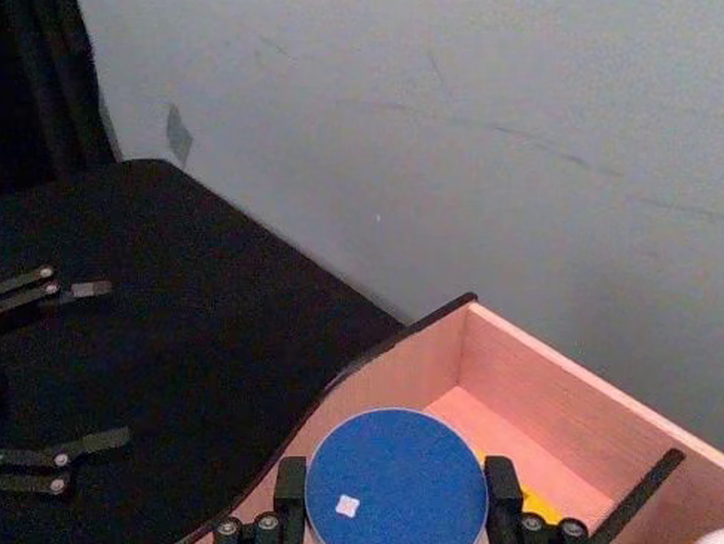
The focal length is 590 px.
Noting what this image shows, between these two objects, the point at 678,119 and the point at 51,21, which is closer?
the point at 678,119

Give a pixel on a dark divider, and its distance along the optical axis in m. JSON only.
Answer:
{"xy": [638, 491], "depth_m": 0.198}

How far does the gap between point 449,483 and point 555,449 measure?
0.443 ft

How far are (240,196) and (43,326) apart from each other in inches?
9.29

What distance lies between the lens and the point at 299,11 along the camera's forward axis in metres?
0.428

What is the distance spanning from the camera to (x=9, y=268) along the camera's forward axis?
1.779 ft

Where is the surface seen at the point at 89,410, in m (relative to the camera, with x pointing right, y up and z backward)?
(-0.189, -0.097, -0.403)

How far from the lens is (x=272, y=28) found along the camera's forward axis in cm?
46.1

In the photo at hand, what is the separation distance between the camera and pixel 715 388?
29.7 centimetres

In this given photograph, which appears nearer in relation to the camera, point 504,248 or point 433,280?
point 504,248

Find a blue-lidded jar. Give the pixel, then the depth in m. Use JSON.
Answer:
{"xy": [396, 491], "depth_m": 0.149}

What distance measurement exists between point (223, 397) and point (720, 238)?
319 mm

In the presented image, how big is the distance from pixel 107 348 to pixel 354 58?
0.938 ft

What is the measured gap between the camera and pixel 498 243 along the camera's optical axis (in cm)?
37.3

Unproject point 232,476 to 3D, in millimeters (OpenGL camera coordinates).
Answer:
(-81, -128, -362)

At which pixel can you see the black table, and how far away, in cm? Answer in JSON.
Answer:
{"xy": [194, 311], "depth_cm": 49.1}

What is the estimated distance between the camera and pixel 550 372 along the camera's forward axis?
0.814 ft

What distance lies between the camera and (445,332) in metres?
0.272

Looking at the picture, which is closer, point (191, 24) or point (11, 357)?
point (11, 357)

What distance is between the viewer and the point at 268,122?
0.522 meters
